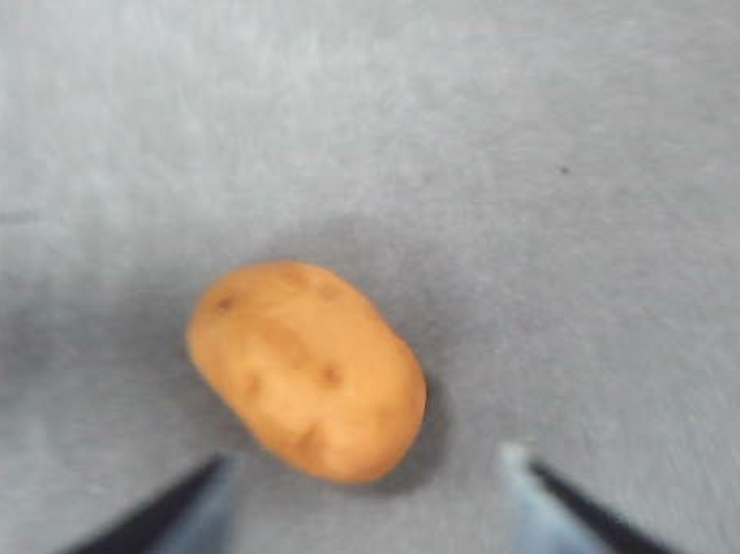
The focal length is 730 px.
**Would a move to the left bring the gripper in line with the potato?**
yes

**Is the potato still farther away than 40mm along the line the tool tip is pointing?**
yes

